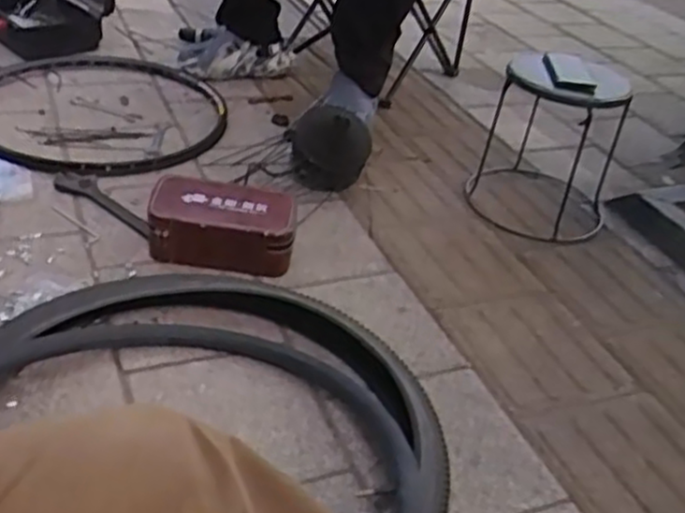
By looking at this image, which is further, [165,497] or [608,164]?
[608,164]

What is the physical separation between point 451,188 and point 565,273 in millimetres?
318

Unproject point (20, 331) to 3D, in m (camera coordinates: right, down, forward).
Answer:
(-0.431, 0.101, 0.989)

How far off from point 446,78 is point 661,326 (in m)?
0.941

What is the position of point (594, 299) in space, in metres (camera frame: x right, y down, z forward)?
(0.420, 0.071, 1.249)

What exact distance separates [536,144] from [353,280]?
71.1 centimetres

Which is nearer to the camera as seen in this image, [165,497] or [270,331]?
[165,497]

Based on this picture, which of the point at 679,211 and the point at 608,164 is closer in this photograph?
the point at 679,211

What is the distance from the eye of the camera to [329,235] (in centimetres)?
128.8

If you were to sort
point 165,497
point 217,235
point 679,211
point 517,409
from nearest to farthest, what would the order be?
1. point 165,497
2. point 517,409
3. point 217,235
4. point 679,211

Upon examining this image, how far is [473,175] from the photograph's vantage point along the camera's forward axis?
156.2 centimetres

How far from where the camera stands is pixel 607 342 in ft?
3.880

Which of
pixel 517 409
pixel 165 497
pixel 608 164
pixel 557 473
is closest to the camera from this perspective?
pixel 165 497

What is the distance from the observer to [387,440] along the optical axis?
35.60 inches

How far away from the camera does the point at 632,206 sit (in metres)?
1.489

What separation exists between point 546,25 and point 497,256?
4.436 feet

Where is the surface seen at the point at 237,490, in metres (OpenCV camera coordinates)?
(-0.071, 0.158, 0.500)

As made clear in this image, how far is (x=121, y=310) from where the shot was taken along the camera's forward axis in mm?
1074

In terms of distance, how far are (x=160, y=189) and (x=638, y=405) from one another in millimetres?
797

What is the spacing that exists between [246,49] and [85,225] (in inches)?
27.65

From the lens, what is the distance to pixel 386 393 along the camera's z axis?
99.8 cm

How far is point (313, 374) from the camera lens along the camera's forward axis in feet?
3.343

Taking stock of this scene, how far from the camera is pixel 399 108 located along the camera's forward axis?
1779 millimetres
